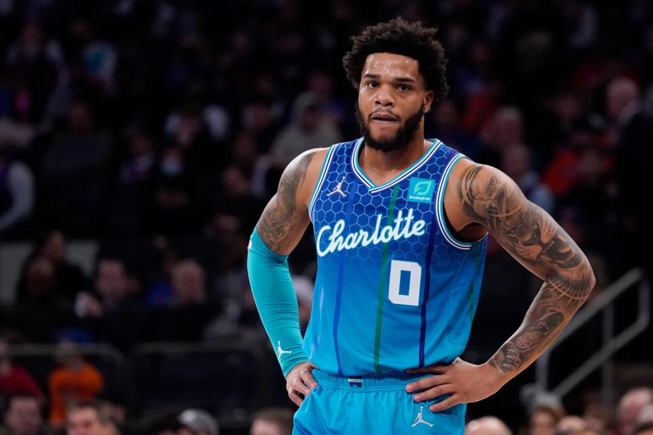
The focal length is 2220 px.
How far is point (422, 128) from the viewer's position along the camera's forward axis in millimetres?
8523

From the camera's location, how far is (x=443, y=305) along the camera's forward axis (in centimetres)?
823

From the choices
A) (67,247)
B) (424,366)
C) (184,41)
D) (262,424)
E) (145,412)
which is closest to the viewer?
(424,366)

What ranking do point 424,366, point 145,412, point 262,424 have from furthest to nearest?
point 145,412
point 262,424
point 424,366

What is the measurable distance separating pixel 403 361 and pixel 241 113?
2050 centimetres

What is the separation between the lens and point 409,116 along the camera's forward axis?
841 cm

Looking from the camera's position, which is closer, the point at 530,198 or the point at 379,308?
the point at 379,308

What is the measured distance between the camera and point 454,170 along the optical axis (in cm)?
834

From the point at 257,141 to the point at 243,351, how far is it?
8.41 m

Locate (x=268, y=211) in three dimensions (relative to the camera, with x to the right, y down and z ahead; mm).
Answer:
(-243, -24, 9266)

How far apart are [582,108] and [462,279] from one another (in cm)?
1711

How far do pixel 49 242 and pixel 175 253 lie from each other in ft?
4.28

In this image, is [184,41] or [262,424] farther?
[184,41]

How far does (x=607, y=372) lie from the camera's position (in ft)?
65.6

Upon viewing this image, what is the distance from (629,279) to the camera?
65.6 ft

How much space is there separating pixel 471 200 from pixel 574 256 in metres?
0.45

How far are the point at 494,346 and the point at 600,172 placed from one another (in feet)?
10.0

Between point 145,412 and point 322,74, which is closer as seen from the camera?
point 145,412

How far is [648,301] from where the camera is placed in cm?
2031

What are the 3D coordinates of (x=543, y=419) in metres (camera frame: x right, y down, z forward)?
(1.63, 1.52, 16.70)

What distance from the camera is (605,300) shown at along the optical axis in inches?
781

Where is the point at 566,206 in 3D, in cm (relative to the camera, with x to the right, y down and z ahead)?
(230, -10, 2134)

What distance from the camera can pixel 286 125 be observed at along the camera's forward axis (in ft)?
92.0
